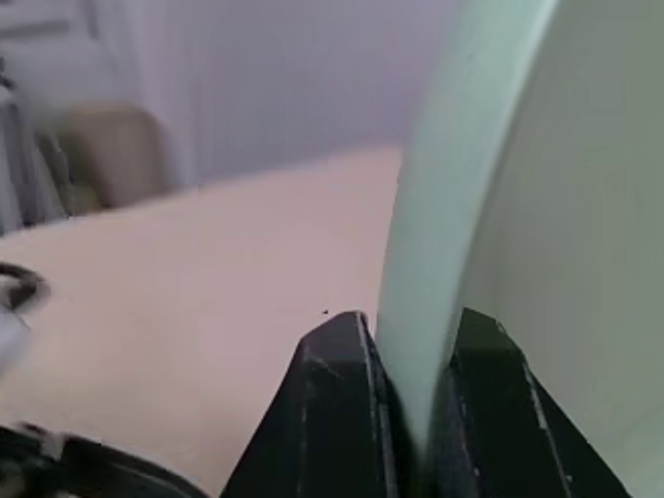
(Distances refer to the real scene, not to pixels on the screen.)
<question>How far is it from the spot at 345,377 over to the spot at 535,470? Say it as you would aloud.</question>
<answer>Two centimetres</answer>
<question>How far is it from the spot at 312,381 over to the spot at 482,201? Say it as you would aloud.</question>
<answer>Two centimetres</answer>
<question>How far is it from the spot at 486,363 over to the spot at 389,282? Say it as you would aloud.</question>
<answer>One centimetre</answer>
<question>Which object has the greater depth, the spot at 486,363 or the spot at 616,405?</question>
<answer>The spot at 616,405</answer>
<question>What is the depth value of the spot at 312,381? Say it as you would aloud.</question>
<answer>Seven centimetres</answer>
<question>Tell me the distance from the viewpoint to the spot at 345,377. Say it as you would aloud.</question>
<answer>Seven centimetres</answer>
